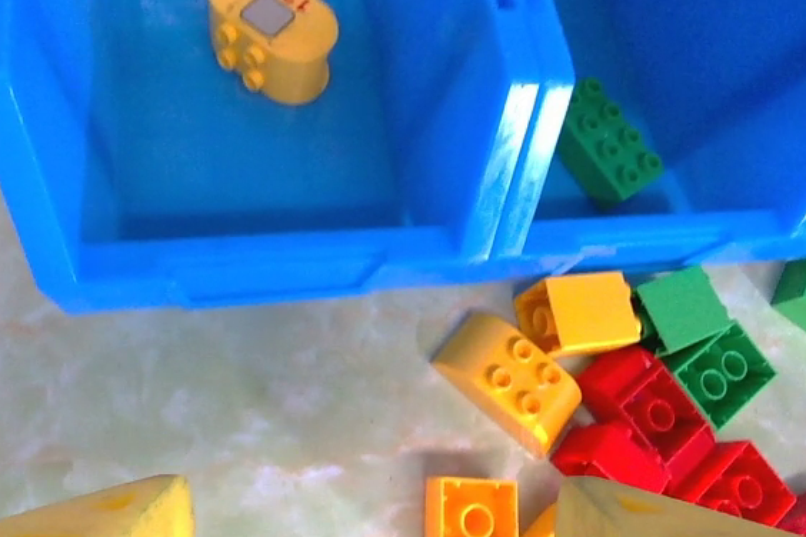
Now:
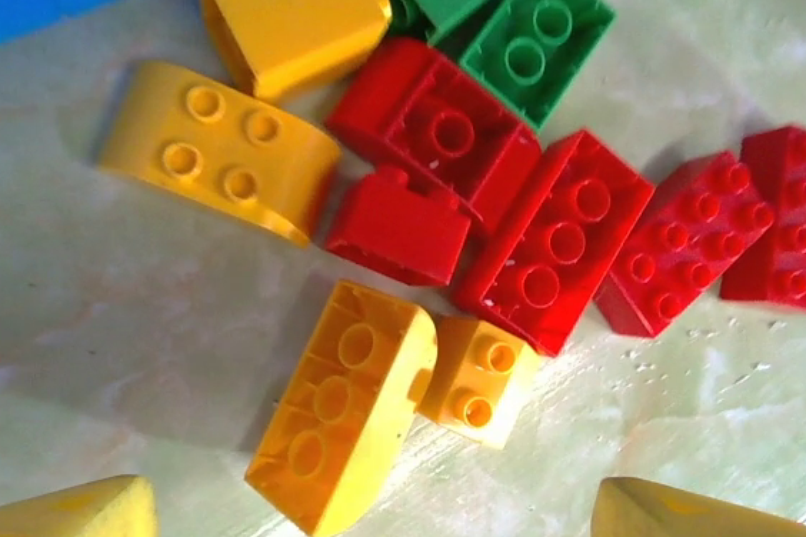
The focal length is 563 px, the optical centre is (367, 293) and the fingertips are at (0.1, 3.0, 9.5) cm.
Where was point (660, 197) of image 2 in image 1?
[799, 508]
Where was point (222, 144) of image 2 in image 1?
[524, 377]
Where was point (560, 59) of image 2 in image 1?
[736, 390]
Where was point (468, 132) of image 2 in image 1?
[670, 417]
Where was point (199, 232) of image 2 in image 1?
[477, 423]
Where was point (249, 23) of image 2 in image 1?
[563, 314]
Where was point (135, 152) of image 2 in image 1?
[469, 363]
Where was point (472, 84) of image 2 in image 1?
[679, 389]
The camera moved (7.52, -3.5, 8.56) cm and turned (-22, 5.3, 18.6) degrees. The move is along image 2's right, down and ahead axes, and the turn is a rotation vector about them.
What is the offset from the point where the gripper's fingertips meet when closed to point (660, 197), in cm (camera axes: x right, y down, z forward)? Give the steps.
Match in image 1: (799, 508)
Lens distortion: small
With the camera's turn undone = (799, 508) rotated by (22, -5.3, -18.6) degrees = (722, 154)
Shift in x = 722 - 660 = 62 px
Pixels from centre = 722 - 367 = 355 px
Depth = (focal length * move right - pixels from centre * move ahead) / shift = (563 * 7.52 - 355 * 8.56) / 62 = (4233.76 - 3038.8) / 62 = 1194.96 / 62 = 19.3 cm
Right of the camera = (x - centre x) * depth / focal length = (660 - 367) * 19.3 / 563 = 10.0 cm
Down from the camera = (y - centre y) * depth / focal length = (197 - 293) * 19.3 / 563 = -3.3 cm
From the fingertips = (right, down, depth) - fingertips = (10.0, -3.3, 19.3) - (0.1, 3.0, 9.5) = (9.9, -6.3, 9.8) cm
Between the fingers? no
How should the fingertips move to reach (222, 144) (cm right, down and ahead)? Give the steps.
Match in image 1: (524, 377)
Lens distortion: small
With the camera's turn undone = (524, 377) rotated by (22, -5.3, -18.6) degrees = (457, 114)
Shift in x = 457 - 222 = 235 px
Pixels from centre = 457 - 367 = 90 px
Depth = (focal length * move right - pixels from centre * move ahead) / shift = (563 * 7.52 - 90 * 8.56) / 235 = (4233.76 - 770.4) / 235 = 3463.36 / 235 = 14.7 cm
Right of the camera = (x - centre x) * depth / focal length = (222 - 367) * 14.7 / 563 = -3.8 cm
Down from the camera = (y - centre y) * depth / focal length = (144 - 293) * 14.7 / 563 = -3.9 cm
From the fingertips = (right, down, depth) - fingertips = (-3.8, -3.9, 14.7) - (0.1, 3.0, 9.5) = (-3.9, -6.9, 5.2) cm
Between the fingers? no
